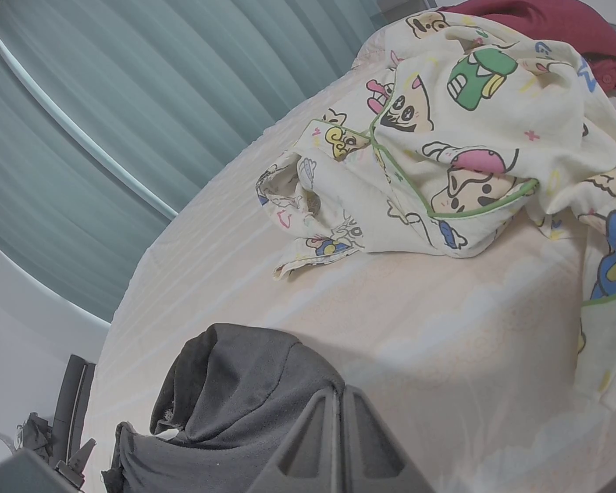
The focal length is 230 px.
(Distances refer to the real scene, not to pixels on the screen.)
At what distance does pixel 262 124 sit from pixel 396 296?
1.326 m

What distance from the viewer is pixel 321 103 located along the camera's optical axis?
25.47 inches

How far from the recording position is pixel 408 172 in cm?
12.9

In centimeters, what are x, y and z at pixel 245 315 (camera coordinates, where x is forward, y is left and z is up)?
(22.1, 6.4, -6.9)

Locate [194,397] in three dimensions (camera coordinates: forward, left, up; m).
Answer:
(0.157, 0.099, -0.123)

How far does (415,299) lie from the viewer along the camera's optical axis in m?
0.125

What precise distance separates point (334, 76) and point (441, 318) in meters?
1.396

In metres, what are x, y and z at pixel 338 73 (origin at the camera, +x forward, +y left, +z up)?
(1.095, -0.145, 0.960)

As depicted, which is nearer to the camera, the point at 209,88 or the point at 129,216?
the point at 209,88

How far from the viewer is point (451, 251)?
0.116 meters

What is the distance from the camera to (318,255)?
0.191 metres

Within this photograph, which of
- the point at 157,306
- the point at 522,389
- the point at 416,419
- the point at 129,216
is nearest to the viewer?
the point at 522,389

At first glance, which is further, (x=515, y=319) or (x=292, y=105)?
(x=292, y=105)

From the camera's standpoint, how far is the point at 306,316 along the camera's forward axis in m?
0.171

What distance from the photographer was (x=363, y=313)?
142mm

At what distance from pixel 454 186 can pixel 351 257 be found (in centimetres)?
9.4

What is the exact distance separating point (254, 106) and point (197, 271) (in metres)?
1.097

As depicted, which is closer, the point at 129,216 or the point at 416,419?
the point at 416,419

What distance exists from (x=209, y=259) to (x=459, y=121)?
1.296ft

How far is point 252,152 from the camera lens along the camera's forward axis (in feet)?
2.518

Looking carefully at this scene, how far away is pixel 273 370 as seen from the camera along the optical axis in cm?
14.3

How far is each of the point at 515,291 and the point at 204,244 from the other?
0.490 m

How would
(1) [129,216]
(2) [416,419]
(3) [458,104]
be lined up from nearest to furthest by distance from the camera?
(2) [416,419]
(3) [458,104]
(1) [129,216]
